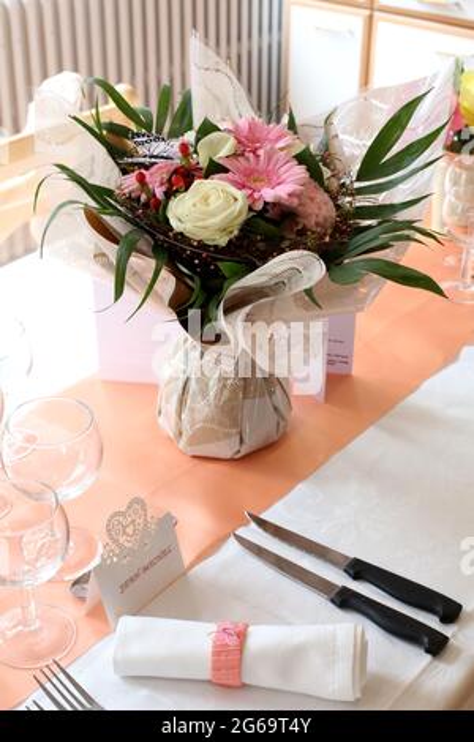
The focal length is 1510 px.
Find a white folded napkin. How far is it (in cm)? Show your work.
Location: (259, 660)
Edges: (117, 644), (364, 663)
Size in pixels = √((364 - 117)² + (663 - 644)²) = 248 px
Actual size ≈ 18.5 cm
Distance from the camera = focal length · actual size / size in pixels = 1510 · 18.5 / 248 = 112.6 cm
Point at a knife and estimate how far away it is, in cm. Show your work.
Location: (368, 573)
Edges: (247, 515), (458, 614)
Size in pixels = √((458 - 247)² + (614 - 515)²) = 233 px
Actual size ≈ 18.8 cm
Distance from the camera = focal length · actual size / size in pixels = 1510 · 18.8 / 233 = 121.8 cm
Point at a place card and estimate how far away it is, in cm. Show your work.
Location: (136, 559)
Edges: (114, 625), (144, 501)
Size in pixels = √((144 - 114)² + (625 - 501)²) = 128 px
Actual size ≈ 10.2 cm
Distance from the camera = focal length · actual size / size in pixels = 1510 · 10.2 / 128 = 120.3 cm
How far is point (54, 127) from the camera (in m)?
1.280
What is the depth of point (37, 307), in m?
1.693
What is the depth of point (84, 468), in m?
1.255
